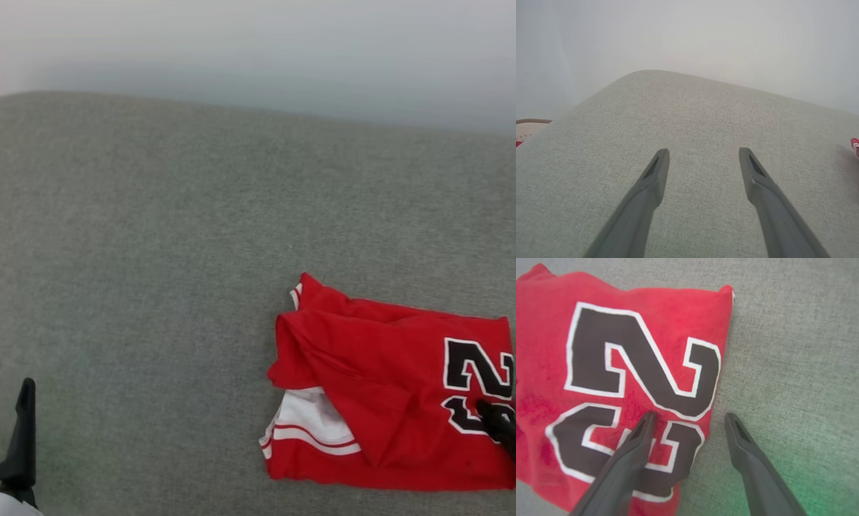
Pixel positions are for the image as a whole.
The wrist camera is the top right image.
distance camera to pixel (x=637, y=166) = 21.9 centimetres
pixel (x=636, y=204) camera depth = 7.2 centimetres
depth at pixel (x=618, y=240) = 5.8 centimetres
